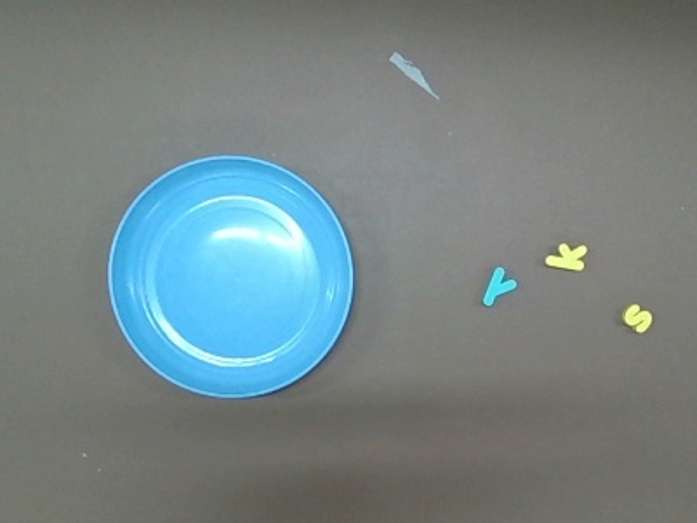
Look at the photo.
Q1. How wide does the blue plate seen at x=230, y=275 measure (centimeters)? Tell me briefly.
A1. Measured across, the blue plate seen at x=230, y=275 comes to 20.0 cm.

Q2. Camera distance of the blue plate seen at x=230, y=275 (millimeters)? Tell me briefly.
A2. The blue plate seen at x=230, y=275 sits 567 mm from the camera.

